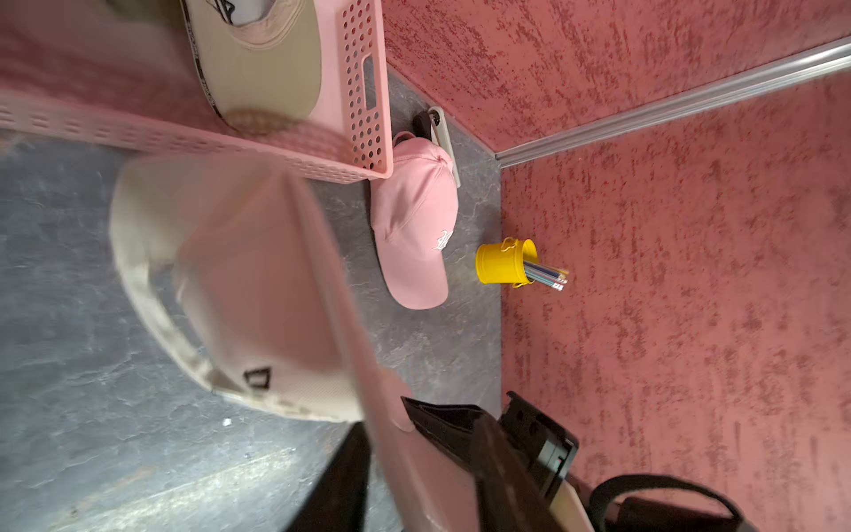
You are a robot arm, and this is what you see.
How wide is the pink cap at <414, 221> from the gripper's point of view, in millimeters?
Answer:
129 mm.
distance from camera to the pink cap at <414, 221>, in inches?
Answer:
17.4 in.
